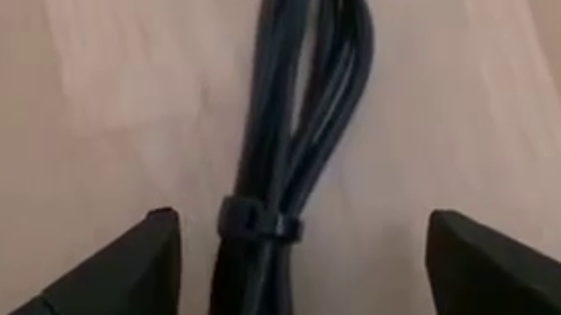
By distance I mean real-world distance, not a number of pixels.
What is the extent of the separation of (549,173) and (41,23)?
10.0cm

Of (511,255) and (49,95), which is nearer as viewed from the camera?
(511,255)

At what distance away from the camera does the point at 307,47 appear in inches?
4.60

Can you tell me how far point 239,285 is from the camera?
10.1cm

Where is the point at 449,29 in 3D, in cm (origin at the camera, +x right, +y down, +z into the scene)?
(3.3, -2.5, 12.7)

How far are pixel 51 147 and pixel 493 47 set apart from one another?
0.282 feet

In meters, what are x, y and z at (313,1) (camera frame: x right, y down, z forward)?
(0.006, -0.028, 0.115)

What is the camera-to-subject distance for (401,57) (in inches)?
4.92

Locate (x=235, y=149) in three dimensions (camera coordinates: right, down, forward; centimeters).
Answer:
(-0.8, -0.2, 11.9)

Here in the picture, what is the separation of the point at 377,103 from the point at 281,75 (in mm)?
22

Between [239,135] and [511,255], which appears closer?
[511,255]

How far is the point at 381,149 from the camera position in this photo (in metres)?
0.12

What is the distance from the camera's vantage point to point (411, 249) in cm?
11.5

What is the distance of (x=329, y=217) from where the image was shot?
0.11 meters

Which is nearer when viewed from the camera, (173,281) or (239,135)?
(173,281)

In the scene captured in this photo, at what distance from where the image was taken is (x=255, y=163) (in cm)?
10.6

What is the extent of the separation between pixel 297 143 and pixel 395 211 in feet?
0.07

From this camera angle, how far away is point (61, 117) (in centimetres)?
11.7

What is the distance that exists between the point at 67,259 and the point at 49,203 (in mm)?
10

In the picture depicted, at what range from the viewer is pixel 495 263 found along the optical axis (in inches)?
3.43
